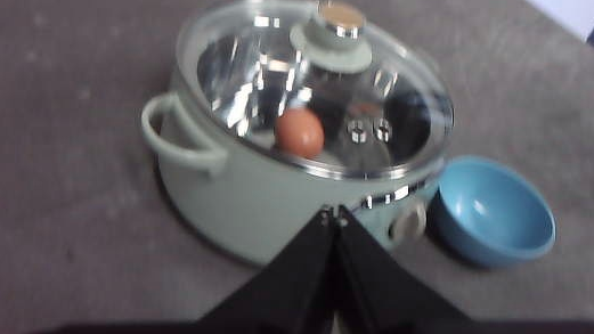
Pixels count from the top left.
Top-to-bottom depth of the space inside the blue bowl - 4.6 cm
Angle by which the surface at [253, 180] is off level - 86 deg
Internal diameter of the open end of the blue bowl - 11.0 cm
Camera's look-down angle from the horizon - 43 deg
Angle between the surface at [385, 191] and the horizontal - 68 deg
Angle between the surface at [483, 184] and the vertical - 27 deg
